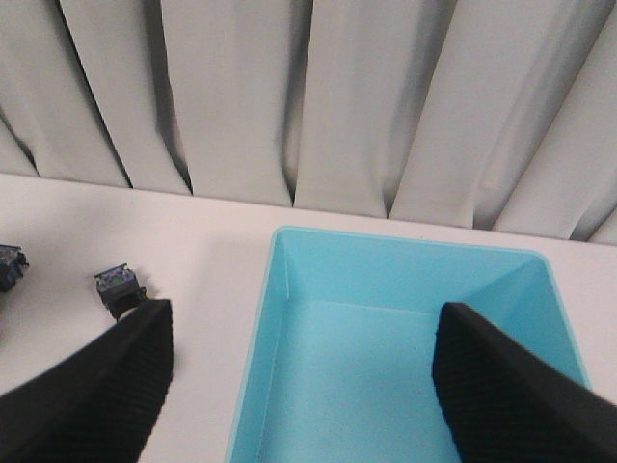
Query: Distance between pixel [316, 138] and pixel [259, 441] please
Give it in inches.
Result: Roughly 11.2 inches in a straight line.
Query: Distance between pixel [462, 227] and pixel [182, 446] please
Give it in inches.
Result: Roughly 15.3 inches in a straight line.
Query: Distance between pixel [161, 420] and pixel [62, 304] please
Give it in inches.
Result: Roughly 6.6 inches in a straight line.
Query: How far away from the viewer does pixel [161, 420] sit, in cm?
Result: Depth: 40.9 centimetres.
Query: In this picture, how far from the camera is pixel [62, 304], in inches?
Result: Roughly 19.0 inches from the viewpoint.
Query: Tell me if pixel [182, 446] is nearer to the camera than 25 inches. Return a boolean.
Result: true
